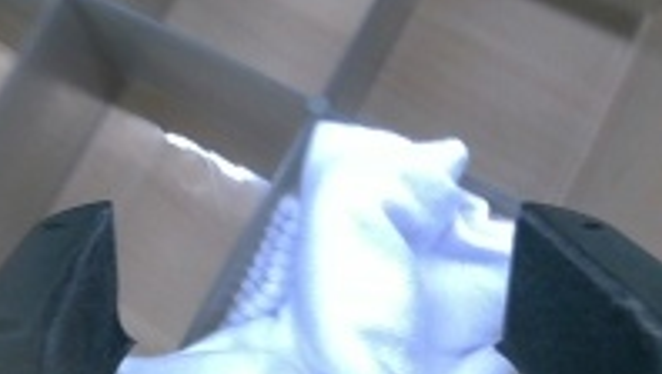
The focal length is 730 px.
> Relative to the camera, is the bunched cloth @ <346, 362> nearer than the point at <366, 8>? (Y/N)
Y
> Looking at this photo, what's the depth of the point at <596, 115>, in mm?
~190 millimetres
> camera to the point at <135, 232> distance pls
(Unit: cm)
~18.1 centimetres
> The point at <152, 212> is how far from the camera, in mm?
~182 millimetres
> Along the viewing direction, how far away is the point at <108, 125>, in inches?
~7.3 inches
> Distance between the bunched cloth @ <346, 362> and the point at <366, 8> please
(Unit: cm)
~12.0 centimetres
